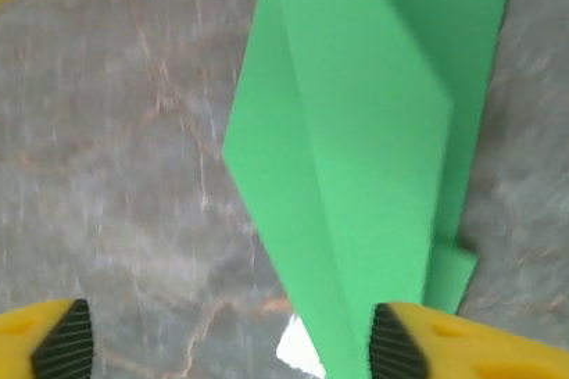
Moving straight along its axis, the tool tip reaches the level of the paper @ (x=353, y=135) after 7 centimeters.
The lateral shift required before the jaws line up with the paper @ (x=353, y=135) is 4 centimeters right.
